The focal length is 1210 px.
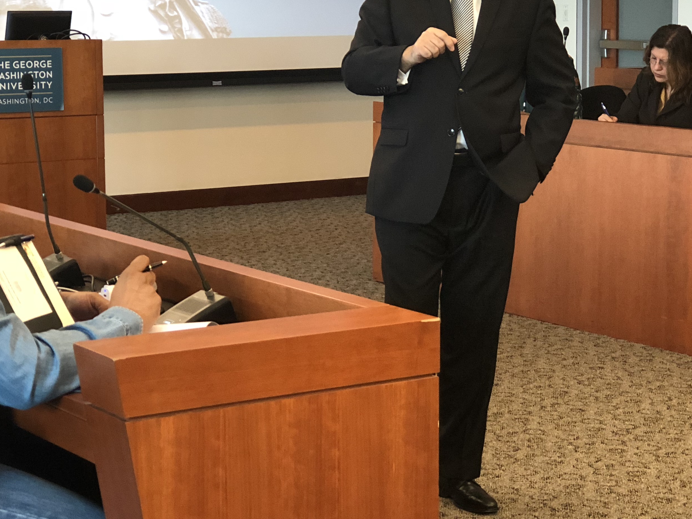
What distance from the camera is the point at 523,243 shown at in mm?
5226

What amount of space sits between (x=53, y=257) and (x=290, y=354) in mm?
1198

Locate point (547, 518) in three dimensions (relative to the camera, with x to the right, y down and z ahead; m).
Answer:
(0.53, 0.68, 3.18)

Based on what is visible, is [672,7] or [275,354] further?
[672,7]

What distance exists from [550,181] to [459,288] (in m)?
2.05

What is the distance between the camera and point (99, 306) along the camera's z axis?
2.41 metres

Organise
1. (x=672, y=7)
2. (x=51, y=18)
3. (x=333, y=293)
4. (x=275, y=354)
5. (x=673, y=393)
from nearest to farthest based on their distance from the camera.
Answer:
(x=275, y=354) → (x=333, y=293) → (x=673, y=393) → (x=51, y=18) → (x=672, y=7)

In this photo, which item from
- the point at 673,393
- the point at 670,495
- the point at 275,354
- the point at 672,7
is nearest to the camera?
the point at 275,354

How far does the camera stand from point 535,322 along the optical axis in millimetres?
5221

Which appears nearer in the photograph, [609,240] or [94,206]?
[609,240]

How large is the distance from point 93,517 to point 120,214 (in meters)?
6.62

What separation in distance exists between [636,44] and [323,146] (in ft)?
7.97

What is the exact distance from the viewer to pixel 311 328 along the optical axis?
185 cm

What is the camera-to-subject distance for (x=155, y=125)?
8274 millimetres

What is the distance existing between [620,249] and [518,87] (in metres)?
1.89

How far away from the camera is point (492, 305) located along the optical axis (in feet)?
10.2

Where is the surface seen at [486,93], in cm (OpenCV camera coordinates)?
(35, -42, 299)

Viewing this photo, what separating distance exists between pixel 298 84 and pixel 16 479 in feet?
22.9

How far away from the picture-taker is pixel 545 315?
5.21m

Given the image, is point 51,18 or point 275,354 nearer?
point 275,354

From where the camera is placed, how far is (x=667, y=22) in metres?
8.62

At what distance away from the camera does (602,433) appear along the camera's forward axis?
3.83 m

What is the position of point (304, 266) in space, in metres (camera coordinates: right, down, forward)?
(-0.22, 0.04, 6.40)
